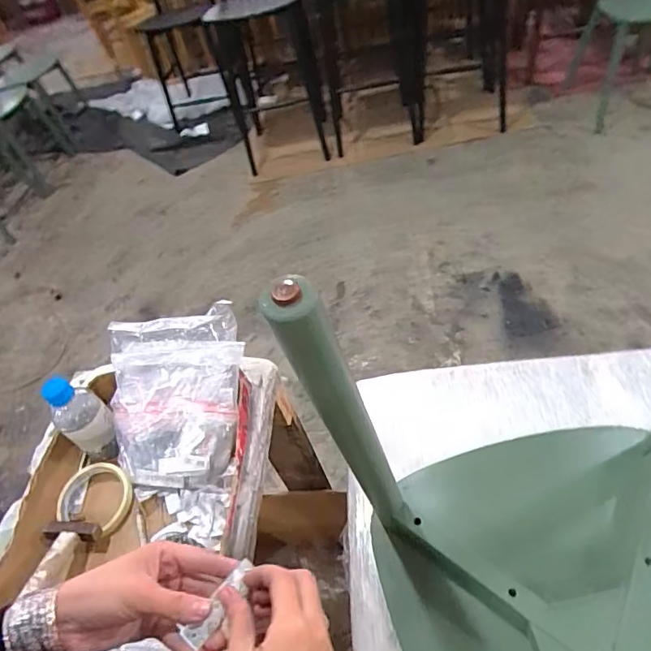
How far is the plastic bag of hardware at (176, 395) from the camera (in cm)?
63.0
